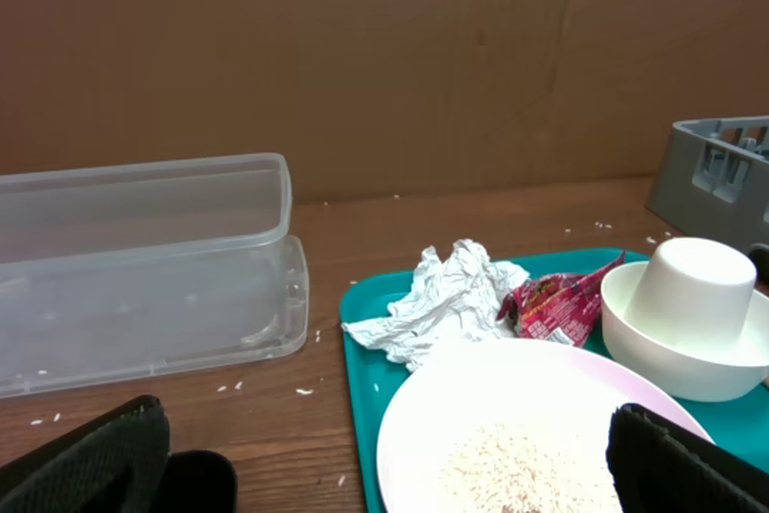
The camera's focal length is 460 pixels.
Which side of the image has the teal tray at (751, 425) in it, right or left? right
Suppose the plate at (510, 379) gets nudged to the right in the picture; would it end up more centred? no
